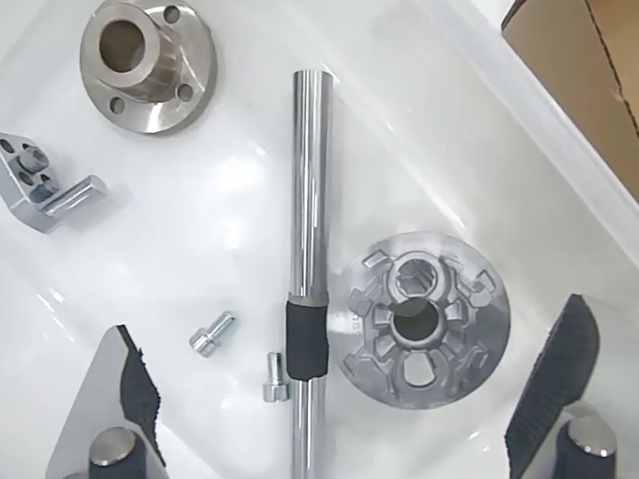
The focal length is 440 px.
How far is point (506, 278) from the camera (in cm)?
19.5
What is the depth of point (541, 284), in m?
0.187
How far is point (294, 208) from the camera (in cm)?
18.3
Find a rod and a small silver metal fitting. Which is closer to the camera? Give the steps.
Rod: at (305, 310), depth ≈ 17.9 cm
Small silver metal fitting: at (207, 340), depth ≈ 20.3 cm
Compare the depths: 17.9 < 20.3
Answer: rod
